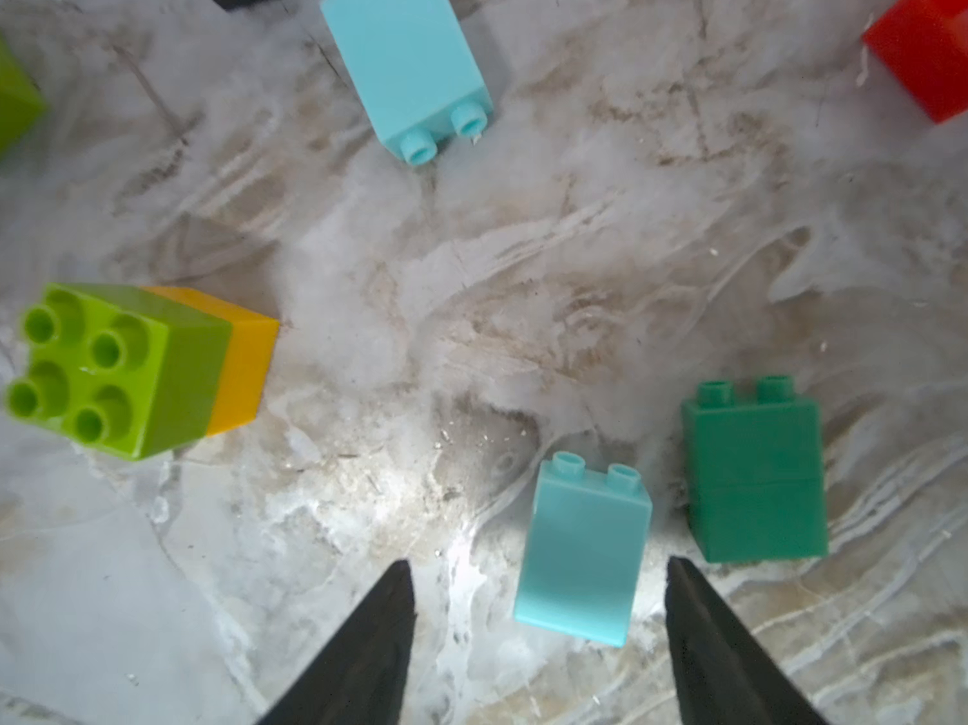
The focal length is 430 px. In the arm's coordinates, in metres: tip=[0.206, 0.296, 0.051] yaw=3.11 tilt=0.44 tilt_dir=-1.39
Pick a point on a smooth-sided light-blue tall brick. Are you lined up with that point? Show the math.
Smooth-sided light-blue tall brick: pixel (579, 548)
Going straight down, the gripper lands at: (552, 536)
Offset right in the image: about 0.006 m
Offset up in the image: about -0.003 m
Image right, in the arm's axes = (cos(yaw), sin(yaw)) = (cos(3.11), sin(3.11)) = (-1.000, 0.032)
Image up, in the arm's axes = (-sin(yaw), cos(yaw)) = (-0.032, -1.000)
Move = offset right * image right + offset up * image up = 0.006 * (-1.000, 0.032) + (-0.003) * (-0.032, -1.000) = (-0.006, 0.003) m
New position = tip + move = (0.206, 0.296) + (-0.006, 0.003) = (0.200, 0.299) m
Distance to move = sqrt((-0.006)^2 + 0.003^2) = 0.007 m
Lined up (within 0.02 m)? 0.007 < 0.02, so yes
